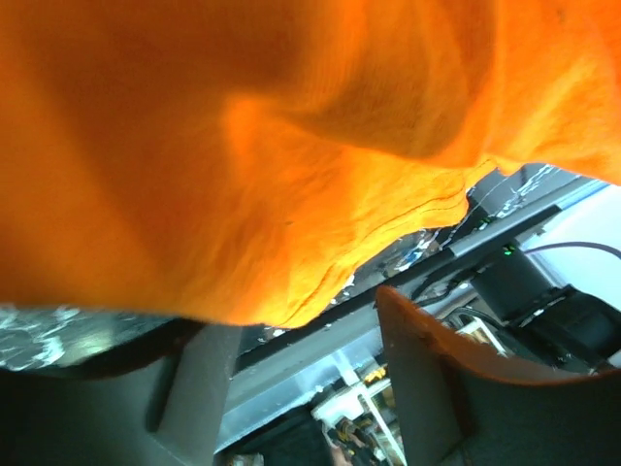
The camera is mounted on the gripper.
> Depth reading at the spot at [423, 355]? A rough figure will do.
8 cm
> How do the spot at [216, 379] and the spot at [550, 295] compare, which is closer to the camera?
The spot at [216, 379]
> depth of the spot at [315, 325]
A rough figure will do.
29 cm
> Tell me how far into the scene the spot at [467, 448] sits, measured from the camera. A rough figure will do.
6 cm
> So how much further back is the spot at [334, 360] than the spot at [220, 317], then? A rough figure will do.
35 cm
